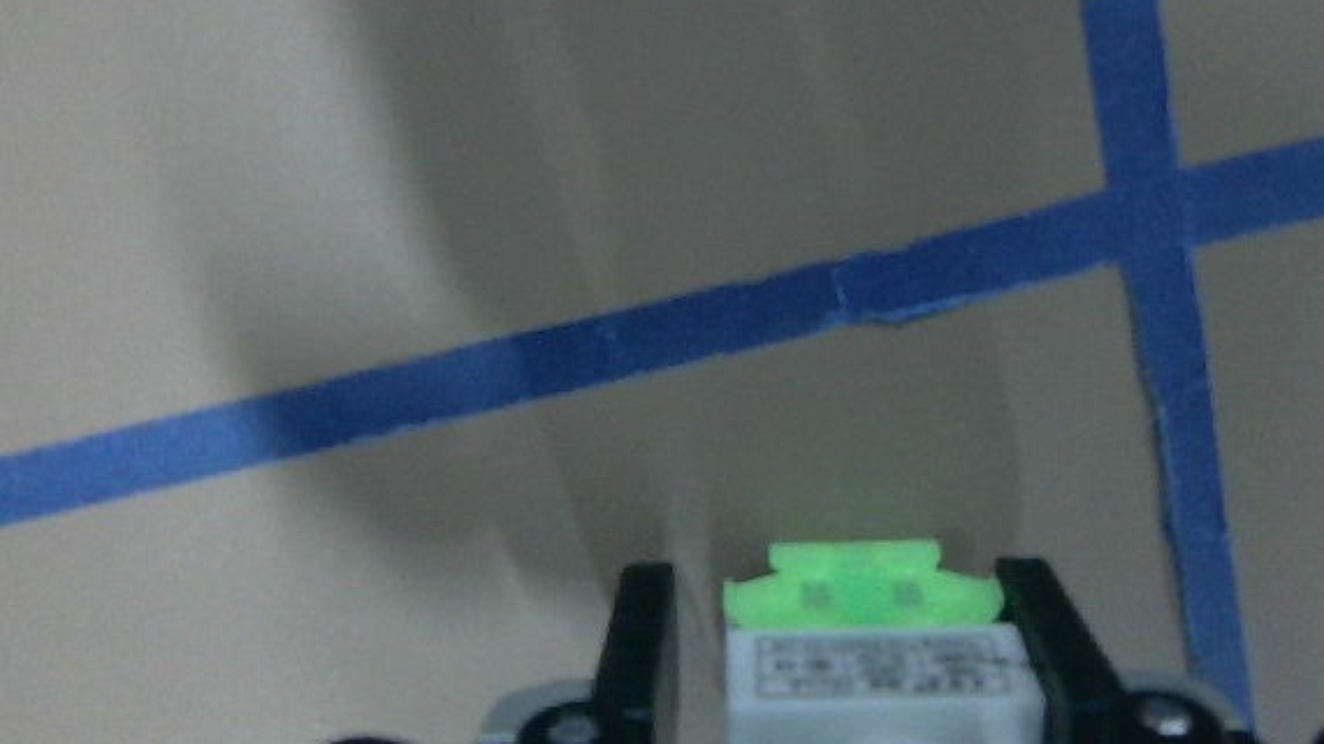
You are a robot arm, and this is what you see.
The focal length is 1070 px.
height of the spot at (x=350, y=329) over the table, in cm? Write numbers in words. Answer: zero centimetres
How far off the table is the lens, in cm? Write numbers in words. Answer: fourteen centimetres
